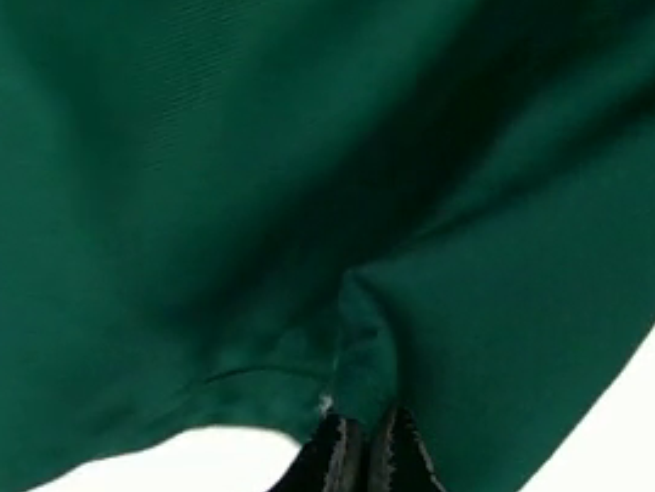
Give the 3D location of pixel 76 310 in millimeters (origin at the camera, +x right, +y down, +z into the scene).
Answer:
(-55, 15, 218)

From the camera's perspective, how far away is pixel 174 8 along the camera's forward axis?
0.202 m

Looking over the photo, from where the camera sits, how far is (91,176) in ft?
0.683

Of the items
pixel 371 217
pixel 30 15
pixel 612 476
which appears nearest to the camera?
pixel 30 15

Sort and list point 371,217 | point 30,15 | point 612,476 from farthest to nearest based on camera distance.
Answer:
point 612,476 → point 371,217 → point 30,15

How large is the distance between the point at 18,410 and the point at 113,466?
0.050 meters

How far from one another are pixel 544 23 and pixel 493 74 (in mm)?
15

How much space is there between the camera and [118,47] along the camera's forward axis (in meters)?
0.204

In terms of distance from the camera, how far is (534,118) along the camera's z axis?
0.683 ft

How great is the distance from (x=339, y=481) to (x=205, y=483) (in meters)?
0.176

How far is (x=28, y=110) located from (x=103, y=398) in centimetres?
7.0

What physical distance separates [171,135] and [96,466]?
111 millimetres

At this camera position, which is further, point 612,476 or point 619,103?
point 612,476

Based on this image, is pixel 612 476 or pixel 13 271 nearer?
pixel 13 271

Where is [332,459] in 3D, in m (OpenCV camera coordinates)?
(0.001, 0.026, 0.116)

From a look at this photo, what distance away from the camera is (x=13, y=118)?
203mm

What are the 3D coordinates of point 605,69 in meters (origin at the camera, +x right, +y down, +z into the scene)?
(0.060, -0.038, 0.204)

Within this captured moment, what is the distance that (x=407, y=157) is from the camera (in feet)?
0.700

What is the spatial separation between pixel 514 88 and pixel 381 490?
127 mm

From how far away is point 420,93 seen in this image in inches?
8.08

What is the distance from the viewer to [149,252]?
21.5 cm

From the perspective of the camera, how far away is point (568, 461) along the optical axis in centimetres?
27.2
